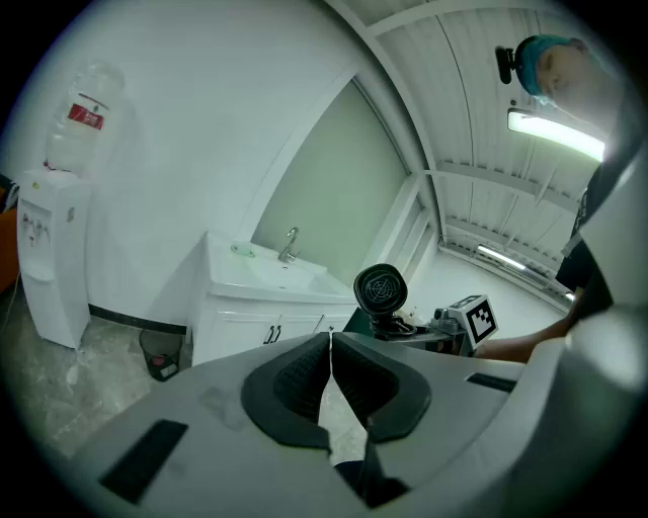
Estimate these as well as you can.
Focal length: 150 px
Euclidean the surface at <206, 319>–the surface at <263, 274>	472 mm
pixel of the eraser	Not in the image
